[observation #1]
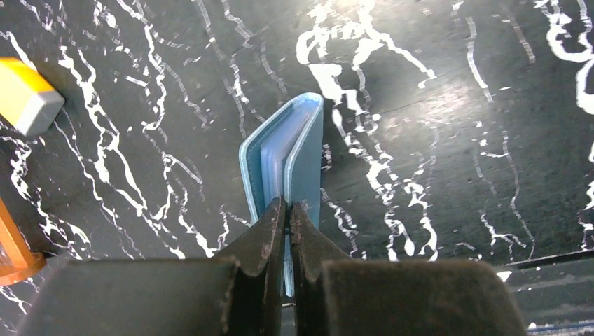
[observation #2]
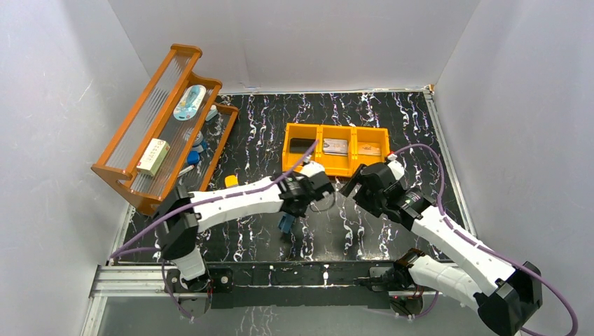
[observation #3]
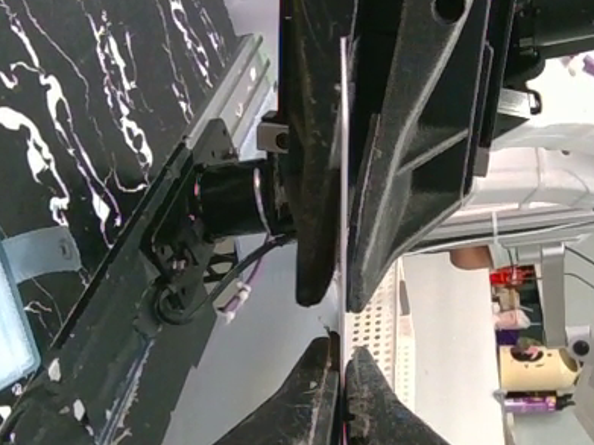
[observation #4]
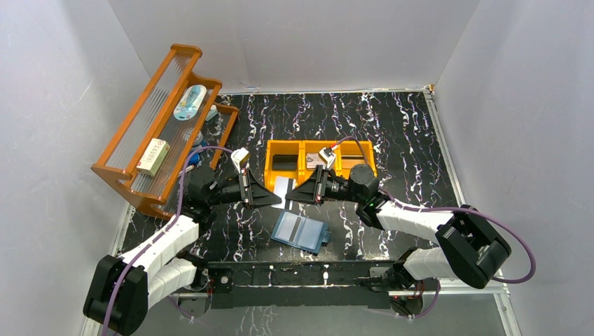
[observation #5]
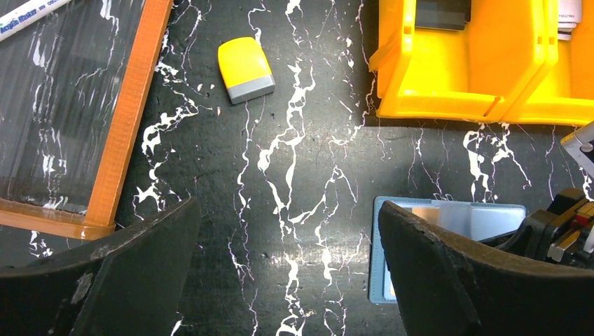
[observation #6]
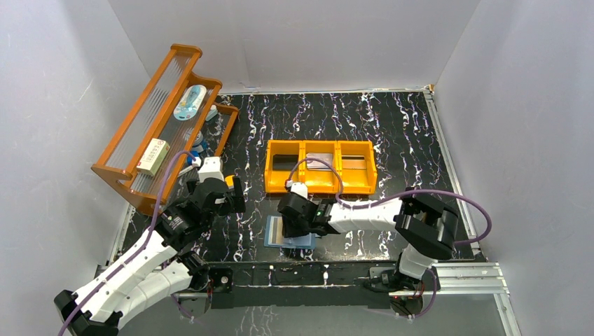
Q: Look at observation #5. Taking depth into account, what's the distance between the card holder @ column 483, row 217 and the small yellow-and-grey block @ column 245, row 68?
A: They're about 10.9 in apart.
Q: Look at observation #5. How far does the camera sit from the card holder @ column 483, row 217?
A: 12.0 in from the camera.
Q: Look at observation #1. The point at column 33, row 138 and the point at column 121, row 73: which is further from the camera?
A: The point at column 33, row 138 is more distant.
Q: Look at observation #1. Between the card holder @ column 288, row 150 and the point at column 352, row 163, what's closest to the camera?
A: The card holder @ column 288, row 150.
